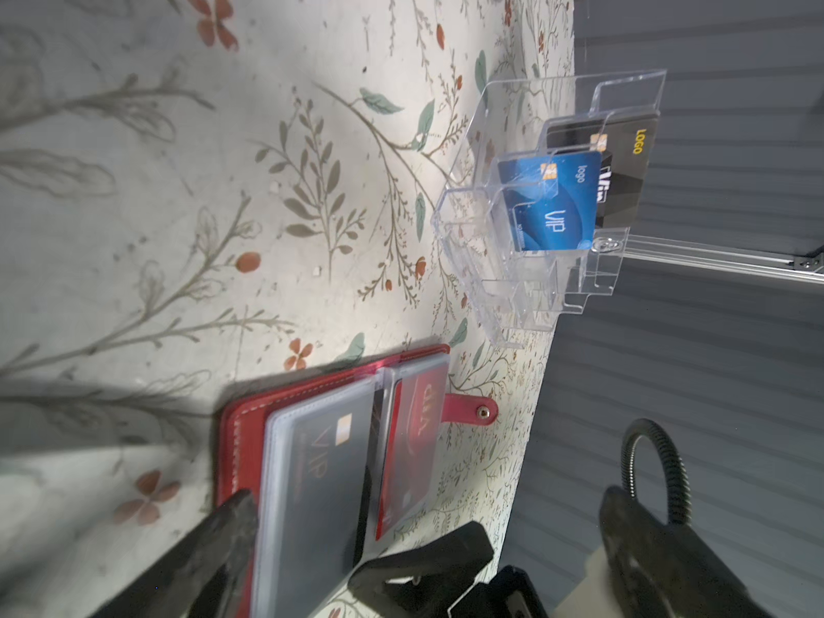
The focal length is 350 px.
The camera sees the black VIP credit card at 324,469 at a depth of 134 mm.
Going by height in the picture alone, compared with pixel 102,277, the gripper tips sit lower.
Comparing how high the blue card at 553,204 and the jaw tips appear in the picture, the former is higher.
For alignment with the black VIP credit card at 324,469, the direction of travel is left.
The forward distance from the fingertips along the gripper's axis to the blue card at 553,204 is 157 mm.
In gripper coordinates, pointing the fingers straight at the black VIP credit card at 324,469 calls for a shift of 39 mm to the left and 24 mm down.
